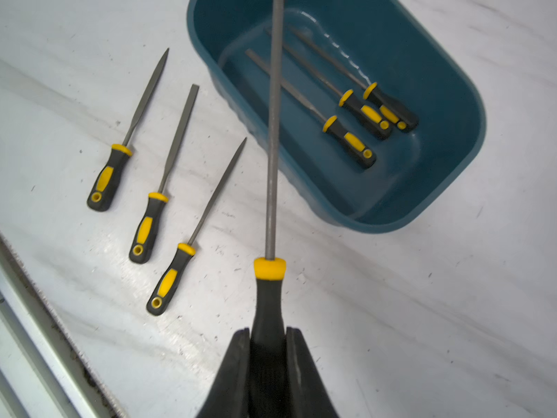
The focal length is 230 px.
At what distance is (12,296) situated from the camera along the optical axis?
0.634 feet

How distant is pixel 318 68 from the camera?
0.855ft

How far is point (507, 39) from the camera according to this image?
11.80 inches

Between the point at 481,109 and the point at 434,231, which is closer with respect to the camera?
the point at 481,109

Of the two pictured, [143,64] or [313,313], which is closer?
[313,313]

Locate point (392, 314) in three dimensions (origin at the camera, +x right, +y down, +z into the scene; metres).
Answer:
(0.108, 0.093, 0.225)

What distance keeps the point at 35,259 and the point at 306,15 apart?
35.9 cm

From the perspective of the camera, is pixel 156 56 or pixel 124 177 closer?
pixel 124 177

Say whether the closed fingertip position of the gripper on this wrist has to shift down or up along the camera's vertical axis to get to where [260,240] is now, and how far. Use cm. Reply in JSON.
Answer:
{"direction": "up", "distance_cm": 2.3}

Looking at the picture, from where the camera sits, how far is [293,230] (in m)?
0.229

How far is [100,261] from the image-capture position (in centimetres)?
20.5

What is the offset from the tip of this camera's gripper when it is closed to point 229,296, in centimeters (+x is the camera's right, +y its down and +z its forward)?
(-4.2, 2.4, 11.7)

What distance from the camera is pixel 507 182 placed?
0.263m

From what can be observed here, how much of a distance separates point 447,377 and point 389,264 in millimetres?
105

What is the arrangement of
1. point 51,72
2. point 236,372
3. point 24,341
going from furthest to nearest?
point 51,72, point 24,341, point 236,372

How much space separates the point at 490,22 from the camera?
302mm

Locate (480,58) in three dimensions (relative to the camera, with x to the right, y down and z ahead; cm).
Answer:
(24.1, -16.8, 29.0)

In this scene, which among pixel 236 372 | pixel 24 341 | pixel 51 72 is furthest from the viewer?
pixel 51 72

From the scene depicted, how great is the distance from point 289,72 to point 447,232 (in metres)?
0.227

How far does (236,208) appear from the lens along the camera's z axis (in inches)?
8.90

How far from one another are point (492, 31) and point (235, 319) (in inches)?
17.11

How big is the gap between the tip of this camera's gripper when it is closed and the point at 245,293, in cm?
12.4

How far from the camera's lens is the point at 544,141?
0.278 metres

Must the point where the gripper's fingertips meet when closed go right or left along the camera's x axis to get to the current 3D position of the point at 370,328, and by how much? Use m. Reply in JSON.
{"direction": "right", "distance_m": 0.088}

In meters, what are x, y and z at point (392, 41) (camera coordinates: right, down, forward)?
(0.109, -0.149, 0.227)

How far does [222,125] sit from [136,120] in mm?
83

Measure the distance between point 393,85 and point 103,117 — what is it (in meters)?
0.298
